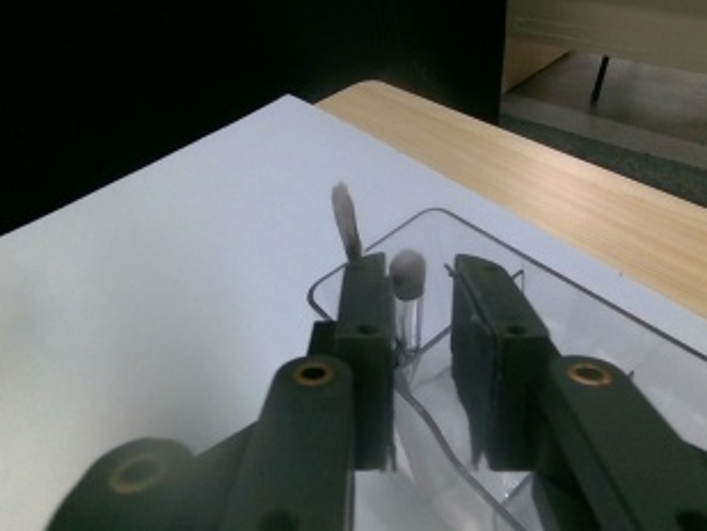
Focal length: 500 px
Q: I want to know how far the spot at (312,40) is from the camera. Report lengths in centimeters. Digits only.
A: 88.0
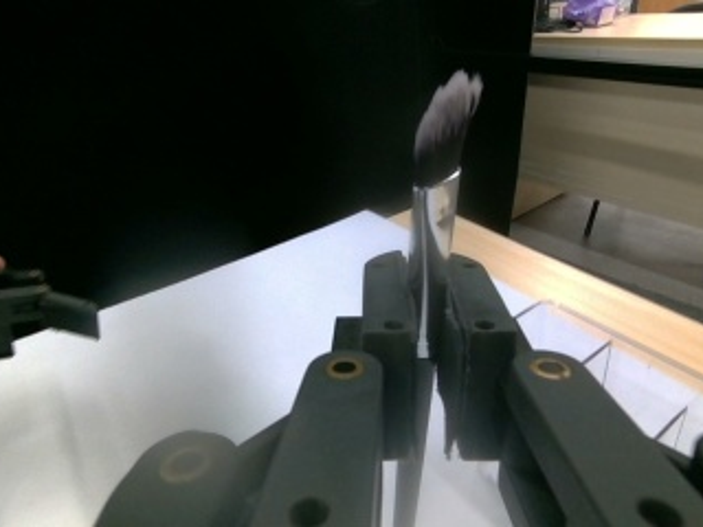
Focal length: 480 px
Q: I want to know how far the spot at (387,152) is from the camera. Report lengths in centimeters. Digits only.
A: 104.7
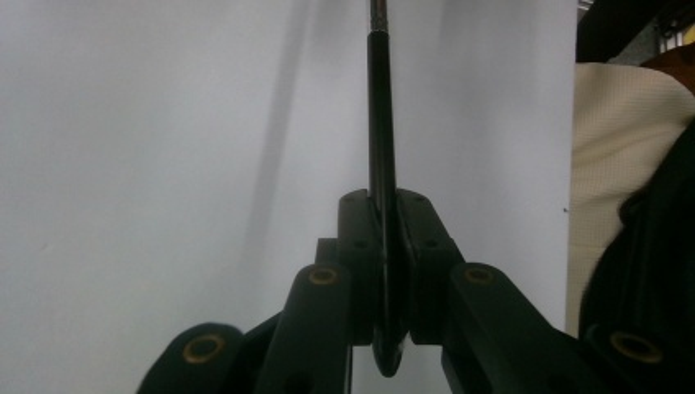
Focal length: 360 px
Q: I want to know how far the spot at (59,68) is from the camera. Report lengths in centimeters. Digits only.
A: 15.8
